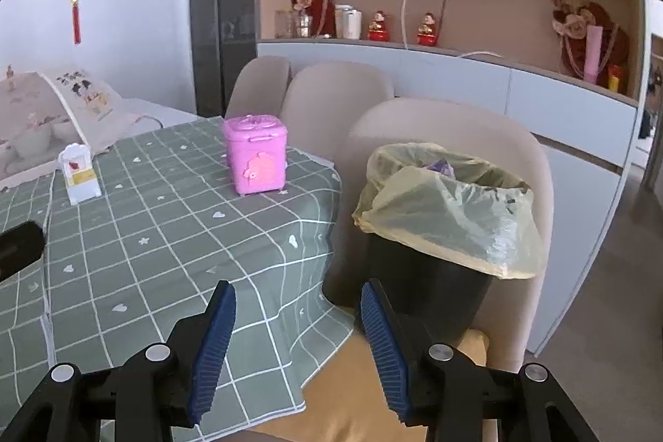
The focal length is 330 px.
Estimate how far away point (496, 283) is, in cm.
45.2
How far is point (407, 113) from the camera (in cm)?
52.7
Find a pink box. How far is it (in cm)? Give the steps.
Pixel: (256, 139)
Edge pixels: (228, 157), (285, 148)
Size in the image = sqrt((285 - 228)^2 + (157 - 148)^2) = 58 px
True size ≈ 7.5 cm
Distance from the camera = focal length * true size / size in the image = 330 * 7.5 / 58 = 42.7 cm
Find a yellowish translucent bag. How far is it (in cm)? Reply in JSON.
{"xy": [475, 219], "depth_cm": 30.5}
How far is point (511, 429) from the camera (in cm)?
5.4
